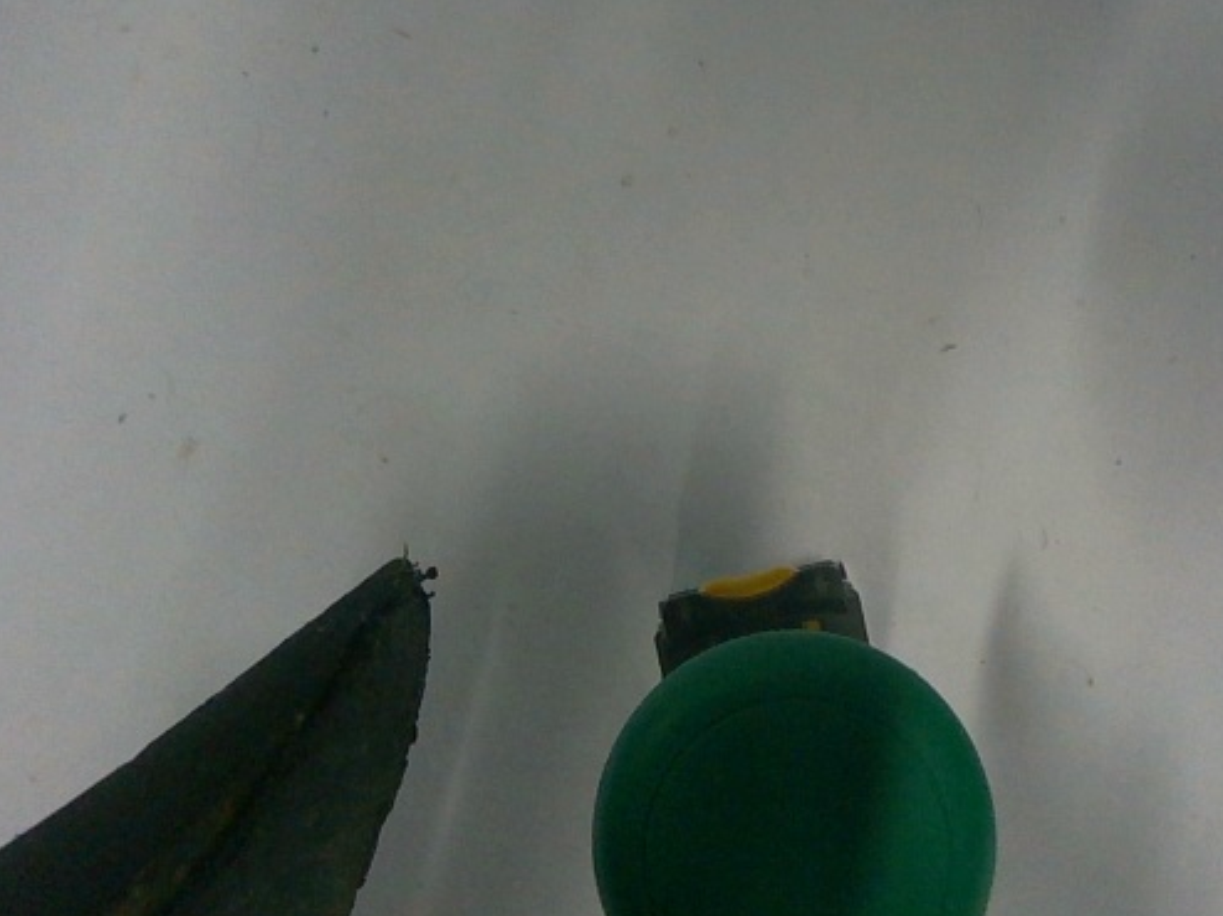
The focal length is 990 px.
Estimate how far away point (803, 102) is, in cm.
17.9
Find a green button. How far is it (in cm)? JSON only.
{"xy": [793, 800], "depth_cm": 8.8}
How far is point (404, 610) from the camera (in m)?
0.089
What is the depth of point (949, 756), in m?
0.091
